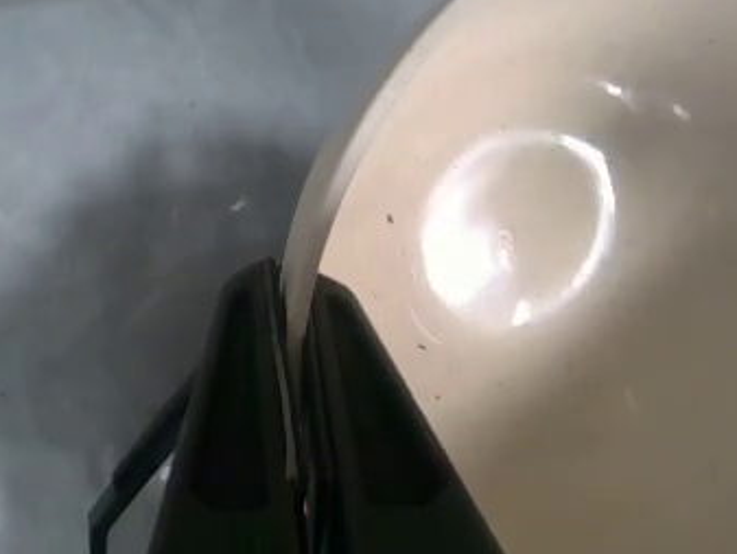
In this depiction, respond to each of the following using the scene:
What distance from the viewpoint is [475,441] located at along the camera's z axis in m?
0.18

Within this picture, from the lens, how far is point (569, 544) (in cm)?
17.0

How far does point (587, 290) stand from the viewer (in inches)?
7.45

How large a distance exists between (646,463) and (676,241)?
0.05m

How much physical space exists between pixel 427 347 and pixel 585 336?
41 mm

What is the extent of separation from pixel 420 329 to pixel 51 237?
51.4cm

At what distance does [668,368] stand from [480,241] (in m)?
0.06

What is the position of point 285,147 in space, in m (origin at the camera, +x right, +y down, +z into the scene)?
(-0.076, -0.115, 0.642)

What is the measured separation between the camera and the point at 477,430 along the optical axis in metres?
0.18

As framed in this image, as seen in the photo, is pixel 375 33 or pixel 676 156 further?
pixel 375 33

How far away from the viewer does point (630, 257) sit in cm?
18.9

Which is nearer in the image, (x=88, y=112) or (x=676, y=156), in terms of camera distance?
(x=676, y=156)

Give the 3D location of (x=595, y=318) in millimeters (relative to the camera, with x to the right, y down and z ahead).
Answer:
(55, 11, 190)

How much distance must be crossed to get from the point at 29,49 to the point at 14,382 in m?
0.29

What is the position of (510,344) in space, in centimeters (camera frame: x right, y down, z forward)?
(3.4, 1.7, 18.5)

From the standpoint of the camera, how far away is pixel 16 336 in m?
0.60

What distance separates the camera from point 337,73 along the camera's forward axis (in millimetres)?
643

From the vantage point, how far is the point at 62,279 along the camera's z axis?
0.61m

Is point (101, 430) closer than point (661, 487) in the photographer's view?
No

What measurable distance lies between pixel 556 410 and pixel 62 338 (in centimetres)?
54.2

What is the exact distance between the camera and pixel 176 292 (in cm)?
64.1
